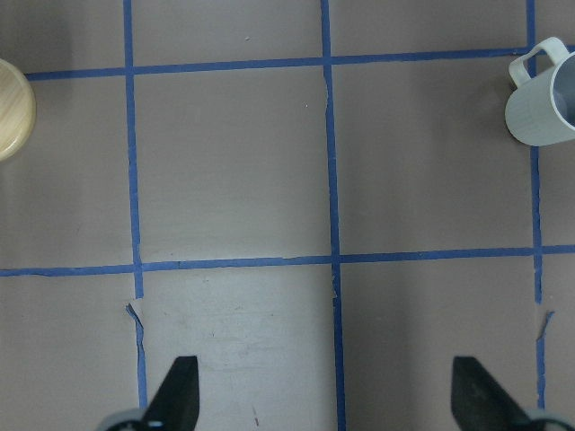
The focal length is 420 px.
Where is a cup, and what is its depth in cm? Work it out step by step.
Pixel: (540, 109)
Edges: (539, 43), (539, 145)
Size in the image = 145 - 43 = 102 px
True size ≈ 10.8 cm
Depth = focal length · true size / size in the image = 420 · 10.8 / 102 = 44.5 cm
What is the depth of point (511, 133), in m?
0.488
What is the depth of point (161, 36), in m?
0.499
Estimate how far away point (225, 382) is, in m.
0.502
